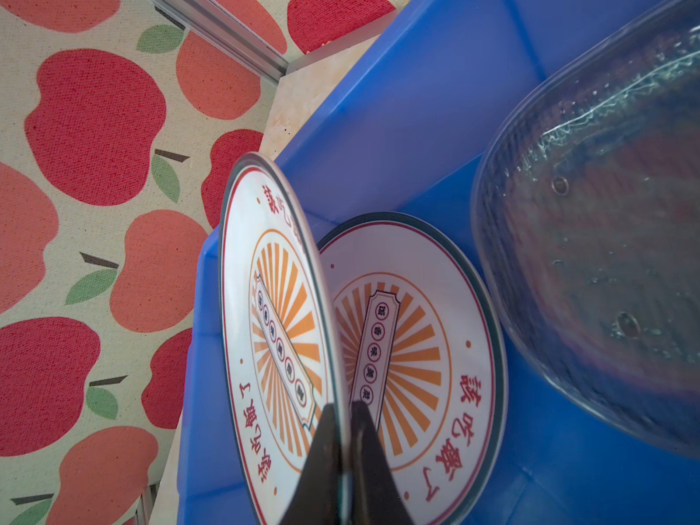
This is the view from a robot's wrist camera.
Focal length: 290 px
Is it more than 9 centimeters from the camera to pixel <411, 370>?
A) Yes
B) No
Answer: A
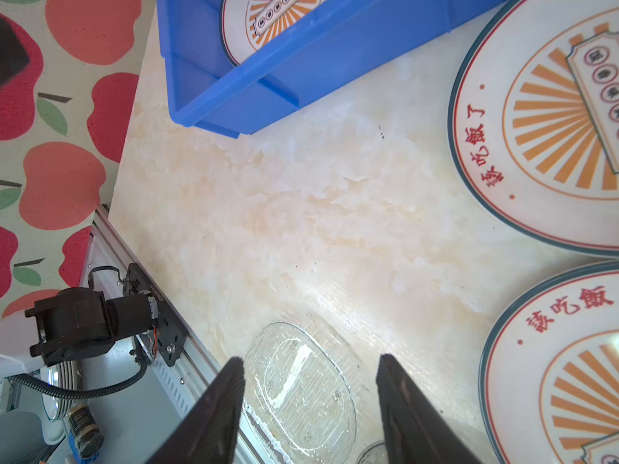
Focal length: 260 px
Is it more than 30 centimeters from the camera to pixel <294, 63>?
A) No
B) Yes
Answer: A
